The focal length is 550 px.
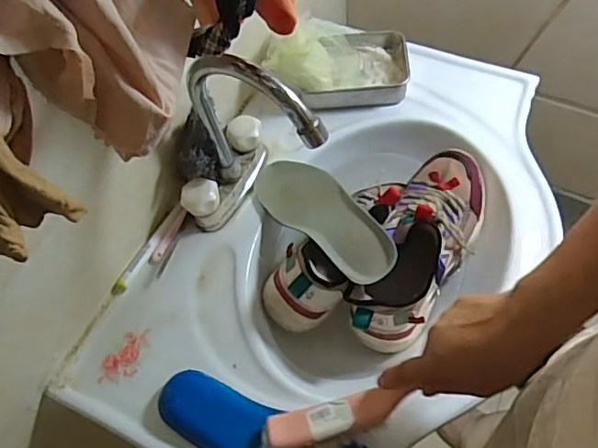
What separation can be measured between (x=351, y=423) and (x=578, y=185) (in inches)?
30.62

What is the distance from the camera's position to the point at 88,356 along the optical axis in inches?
22.46

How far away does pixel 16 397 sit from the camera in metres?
0.526

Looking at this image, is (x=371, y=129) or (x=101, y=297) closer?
(x=101, y=297)

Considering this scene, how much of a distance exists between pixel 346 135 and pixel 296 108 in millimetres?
248

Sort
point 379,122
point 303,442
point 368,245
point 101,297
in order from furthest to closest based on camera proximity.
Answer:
point 379,122
point 101,297
point 368,245
point 303,442

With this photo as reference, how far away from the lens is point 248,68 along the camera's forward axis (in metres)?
0.450

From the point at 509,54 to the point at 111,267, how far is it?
2.290ft

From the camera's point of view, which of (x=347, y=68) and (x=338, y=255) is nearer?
(x=338, y=255)

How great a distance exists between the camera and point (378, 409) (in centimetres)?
47.7

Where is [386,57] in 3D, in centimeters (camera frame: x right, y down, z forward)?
(11.5, -21.9, 71.8)

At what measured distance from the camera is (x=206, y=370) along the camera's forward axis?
558 mm

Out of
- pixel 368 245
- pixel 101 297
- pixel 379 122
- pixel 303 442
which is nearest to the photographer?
pixel 303 442

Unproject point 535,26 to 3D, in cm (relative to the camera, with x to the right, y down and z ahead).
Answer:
(36.2, -30.3, 83.4)

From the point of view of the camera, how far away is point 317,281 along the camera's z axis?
0.541 metres

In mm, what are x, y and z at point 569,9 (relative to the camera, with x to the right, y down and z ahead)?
(356, -282, 717)

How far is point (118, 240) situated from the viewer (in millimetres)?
604

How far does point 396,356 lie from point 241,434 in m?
0.194

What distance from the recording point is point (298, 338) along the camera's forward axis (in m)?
0.610

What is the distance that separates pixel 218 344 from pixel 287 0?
1.126 feet

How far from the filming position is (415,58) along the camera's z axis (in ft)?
2.390

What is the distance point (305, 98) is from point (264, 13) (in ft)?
0.923

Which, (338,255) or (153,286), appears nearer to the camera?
(338,255)
